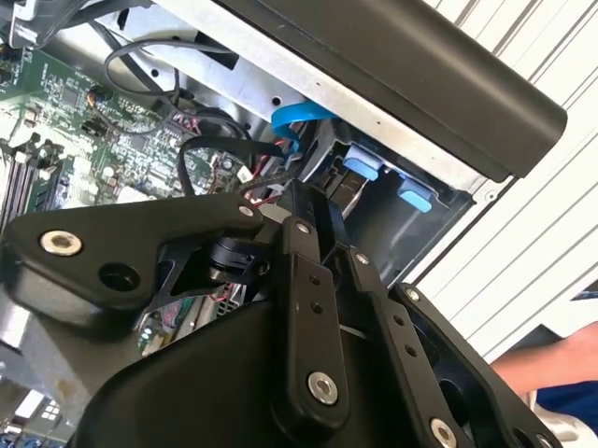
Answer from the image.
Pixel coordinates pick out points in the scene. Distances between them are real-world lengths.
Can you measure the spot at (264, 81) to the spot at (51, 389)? Approximately 0.180 meters.
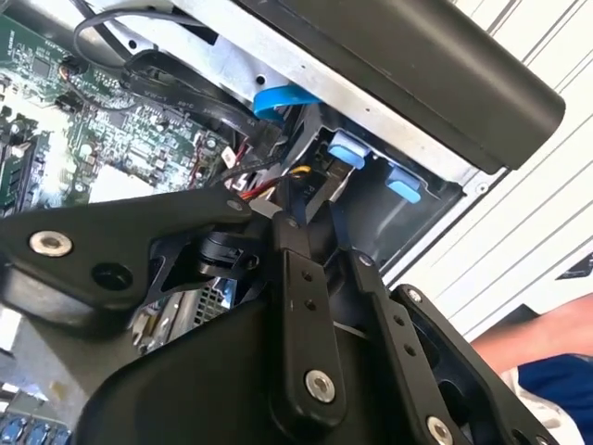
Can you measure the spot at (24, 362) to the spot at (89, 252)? Approximately 0.022 meters.
